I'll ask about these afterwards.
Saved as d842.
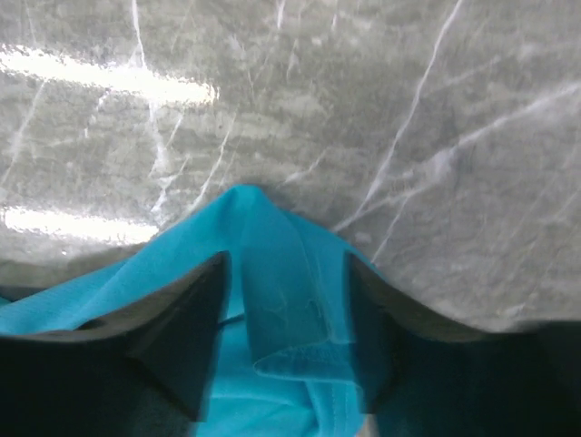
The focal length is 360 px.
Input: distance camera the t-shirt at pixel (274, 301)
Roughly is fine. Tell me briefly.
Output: 15 centimetres or so.
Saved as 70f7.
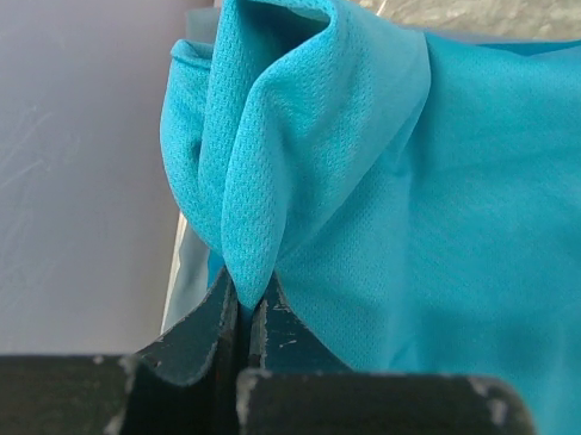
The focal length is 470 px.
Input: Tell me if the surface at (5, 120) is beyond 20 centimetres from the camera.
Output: yes
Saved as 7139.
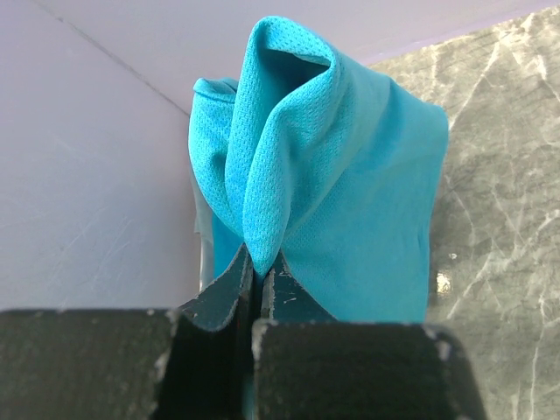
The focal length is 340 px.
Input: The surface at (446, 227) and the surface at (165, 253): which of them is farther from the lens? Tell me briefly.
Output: It would be the surface at (165, 253).
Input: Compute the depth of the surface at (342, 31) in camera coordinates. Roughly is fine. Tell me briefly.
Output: Approximately 43 centimetres.
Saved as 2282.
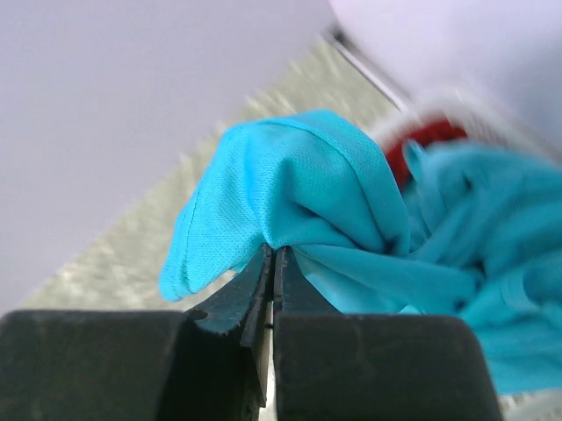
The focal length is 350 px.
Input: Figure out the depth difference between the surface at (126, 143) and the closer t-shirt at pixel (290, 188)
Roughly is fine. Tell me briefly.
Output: Roughly 43 centimetres farther from the camera.
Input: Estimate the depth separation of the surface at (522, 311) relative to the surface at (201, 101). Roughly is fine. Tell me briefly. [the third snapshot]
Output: Around 20 centimetres, I think.
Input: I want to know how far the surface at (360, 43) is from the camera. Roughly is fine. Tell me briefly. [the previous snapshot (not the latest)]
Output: About 45 centimetres from the camera.
